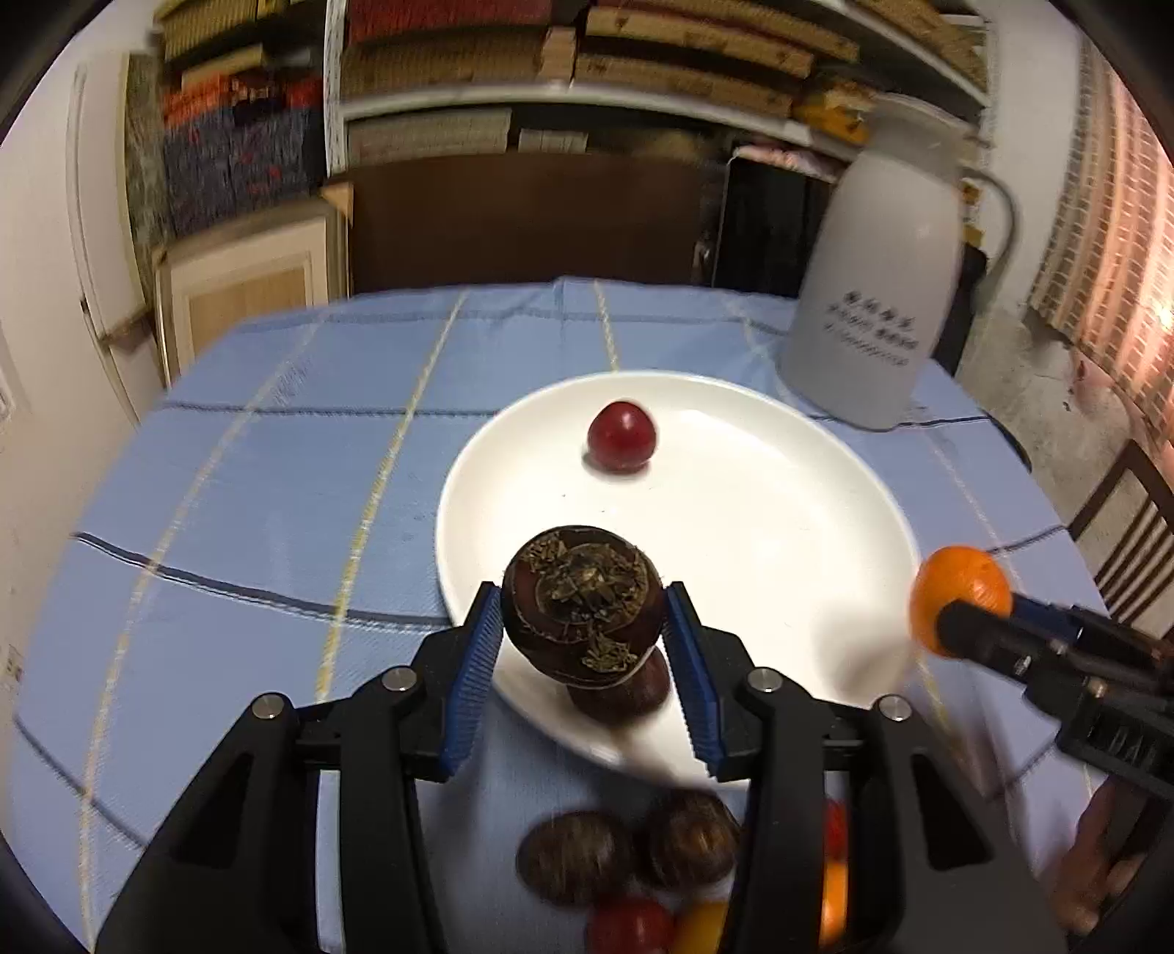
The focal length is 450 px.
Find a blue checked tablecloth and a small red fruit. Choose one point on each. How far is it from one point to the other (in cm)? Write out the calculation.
Blue checked tablecloth: pixel (257, 478), depth ≈ 25.3 cm
Small red fruit: pixel (622, 436), depth ≈ 25.1 cm
Offset in the image plane ≈ 24.7 cm
Depth offset = 25.3 − 25.1 = 0.2 cm
Straight-line distance = √(offset in the image plane² + depth offset²) = √(24.7² + 0.2²) = 24.7 cm
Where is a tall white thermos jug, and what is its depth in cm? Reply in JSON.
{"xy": [880, 271], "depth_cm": 26.5}
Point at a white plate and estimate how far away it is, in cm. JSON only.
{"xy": [771, 529], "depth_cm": 24.9}
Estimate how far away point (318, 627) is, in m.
0.19
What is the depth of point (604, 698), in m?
0.15
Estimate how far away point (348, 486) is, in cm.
25.7
